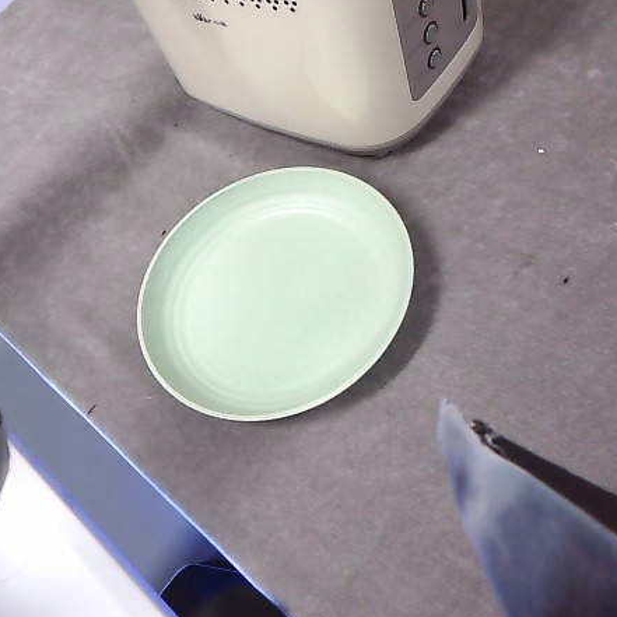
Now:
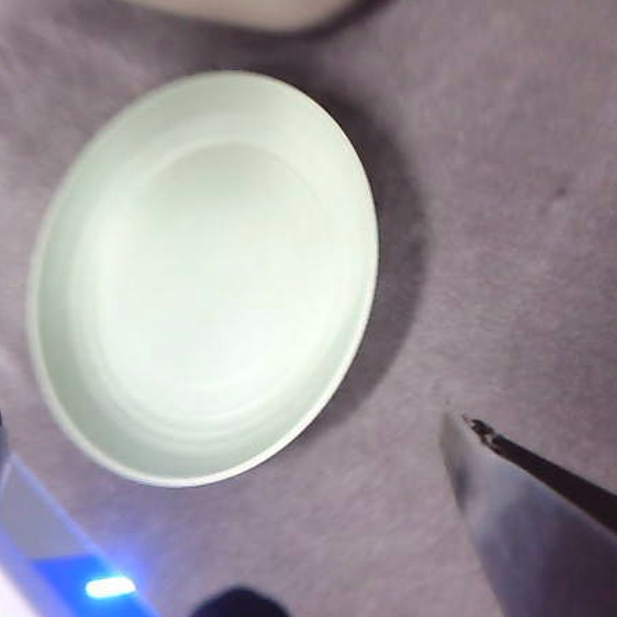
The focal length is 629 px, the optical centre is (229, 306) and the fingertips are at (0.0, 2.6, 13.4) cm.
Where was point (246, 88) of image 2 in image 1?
[328, 179]
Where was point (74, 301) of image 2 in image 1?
[169, 305]
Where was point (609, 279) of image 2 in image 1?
[554, 314]
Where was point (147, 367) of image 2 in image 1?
[222, 354]
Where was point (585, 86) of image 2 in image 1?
[544, 206]
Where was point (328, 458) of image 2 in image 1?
[359, 417]
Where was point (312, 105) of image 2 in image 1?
[376, 193]
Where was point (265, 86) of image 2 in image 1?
[342, 178]
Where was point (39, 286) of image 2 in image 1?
[147, 289]
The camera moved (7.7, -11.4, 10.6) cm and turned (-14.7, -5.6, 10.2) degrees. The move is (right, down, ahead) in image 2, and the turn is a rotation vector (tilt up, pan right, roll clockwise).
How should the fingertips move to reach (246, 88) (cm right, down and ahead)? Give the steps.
Same point in image 1: (328, 179)
Lens distortion: small
Without the rotation = (328, 179) rotated by (14.7, 5.6, -10.2) degrees = (362, -30)
Disparity in y = -30 - 88 = -118 px
Pixels from centre = -30 - 306 = -336 px
Depth = (focal length * move down - pixels from centre * move ahead) / disparity = (629 * (-11.4) - (-336) * 10.6) / (-118) = (-7170.6 - (-3561.6)) / (-118) = -3609 / (-118) = 30.6 cm
Right of the camera = (x - centre x) * depth / focal length = (246 - 229) * 30.6 / 629 = 0.8 cm
Down from the camera = (y - centre y) * depth / focal length = (88 - 306) * 30.6 / 629 = -10.6 cm
Offset = (right, down, depth) - fingertips = (0.8, -10.6, 30.6) - (0.0, 2.6, 13.4) = (0.8, -13.2, 17.2) cm
Between the fingers? no
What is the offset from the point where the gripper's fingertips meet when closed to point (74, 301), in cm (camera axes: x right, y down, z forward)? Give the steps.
Same point in image 1: (169, 305)
Lens distortion: small
Without the rotation = (169, 305) rotated by (14.7, 5.6, -10.2) degrees = (216, 147)
Disparity in y = 147 - 301 = -154 px
Pixels from centre = 147 - 306 = -159 px
Depth = (focal length * move down - pixels from centre * move ahead) / disparity = (629 * (-11.4) - (-159) * 10.6) / (-154) = (-7170.6 - (-1685.4)) / (-154) = -5485.2 / (-154) = 35.6 cm
Right of the camera = (x - centre x) * depth / focal length = (74 - 229) * 35.6 / 629 = -8.8 cm
Down from the camera = (y - centre y) * depth / focal length = (301 - 306) * 35.6 / 629 = -0.3 cm
Offset = (right, down, depth) - fingertips = (-8.8, -0.3, 35.6) - (0.0, 2.6, 13.4) = (-8.8, -2.9, 22.2) cm
Between the fingers? no
